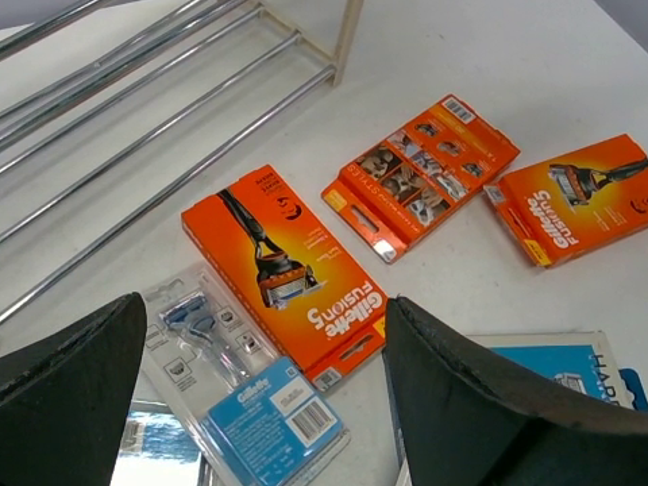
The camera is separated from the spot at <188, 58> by 22.6 inches.
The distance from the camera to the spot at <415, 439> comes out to 4.7 inches.
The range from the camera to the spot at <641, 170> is 22.7 inches.
